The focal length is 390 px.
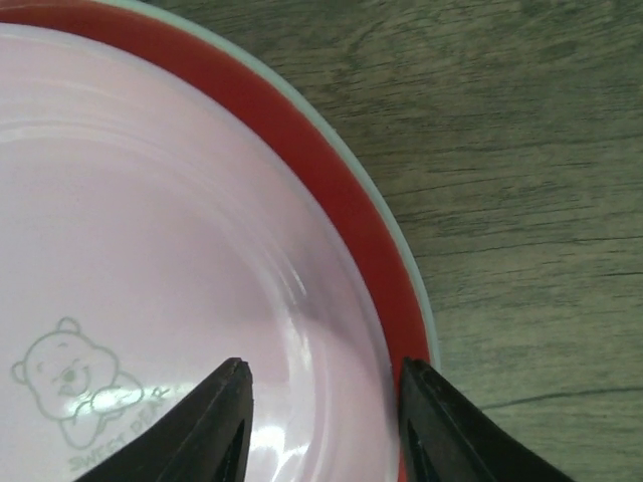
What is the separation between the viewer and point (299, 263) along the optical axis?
121 millimetres

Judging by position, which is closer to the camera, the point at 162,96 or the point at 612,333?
the point at 162,96

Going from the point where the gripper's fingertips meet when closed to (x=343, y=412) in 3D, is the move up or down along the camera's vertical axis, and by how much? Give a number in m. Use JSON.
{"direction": "down", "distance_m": 0.019}

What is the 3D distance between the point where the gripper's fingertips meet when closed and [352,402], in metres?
0.029

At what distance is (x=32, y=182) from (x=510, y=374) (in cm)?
17.7

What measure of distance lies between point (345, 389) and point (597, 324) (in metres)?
0.090

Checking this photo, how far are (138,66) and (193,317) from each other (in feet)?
0.257

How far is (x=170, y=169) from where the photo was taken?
0.404 feet

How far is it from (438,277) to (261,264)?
2.40 inches

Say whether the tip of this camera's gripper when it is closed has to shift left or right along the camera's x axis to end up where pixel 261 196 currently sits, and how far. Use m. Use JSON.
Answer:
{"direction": "left", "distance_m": 0.019}

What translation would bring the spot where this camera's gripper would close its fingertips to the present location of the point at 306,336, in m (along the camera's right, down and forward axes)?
(-0.006, -0.004, 0.030)

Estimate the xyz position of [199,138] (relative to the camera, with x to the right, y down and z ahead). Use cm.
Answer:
(-3.6, -3.1, 11.7)

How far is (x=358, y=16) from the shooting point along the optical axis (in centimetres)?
12.7

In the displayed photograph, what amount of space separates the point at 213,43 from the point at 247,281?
0.232ft

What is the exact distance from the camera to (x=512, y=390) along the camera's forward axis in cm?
13.9

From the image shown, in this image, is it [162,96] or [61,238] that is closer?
[162,96]

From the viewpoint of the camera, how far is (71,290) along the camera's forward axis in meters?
0.137

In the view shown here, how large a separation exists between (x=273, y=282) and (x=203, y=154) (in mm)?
45

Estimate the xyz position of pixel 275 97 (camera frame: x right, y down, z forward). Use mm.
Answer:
(-12, -40, 109)

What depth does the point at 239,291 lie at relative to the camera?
0.421ft

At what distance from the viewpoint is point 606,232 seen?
12.9 cm

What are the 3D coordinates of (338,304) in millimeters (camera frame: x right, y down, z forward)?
(6, 19, 118)

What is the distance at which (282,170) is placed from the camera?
0.380 feet

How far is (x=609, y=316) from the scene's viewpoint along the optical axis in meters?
0.133
